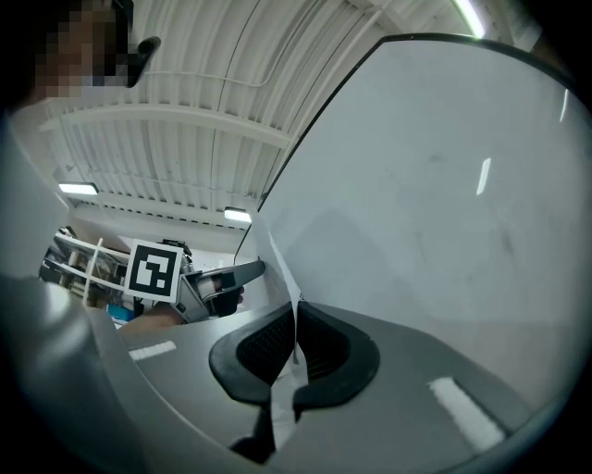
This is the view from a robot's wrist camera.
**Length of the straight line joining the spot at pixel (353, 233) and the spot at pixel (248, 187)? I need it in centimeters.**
199.4 centimeters

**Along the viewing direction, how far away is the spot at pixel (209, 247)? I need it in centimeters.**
240.3 centimeters

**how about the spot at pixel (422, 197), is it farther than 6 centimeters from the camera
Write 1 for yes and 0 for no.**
1

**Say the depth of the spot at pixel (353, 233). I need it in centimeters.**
13.3 centimeters

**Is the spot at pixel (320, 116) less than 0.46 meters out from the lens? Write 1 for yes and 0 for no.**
1

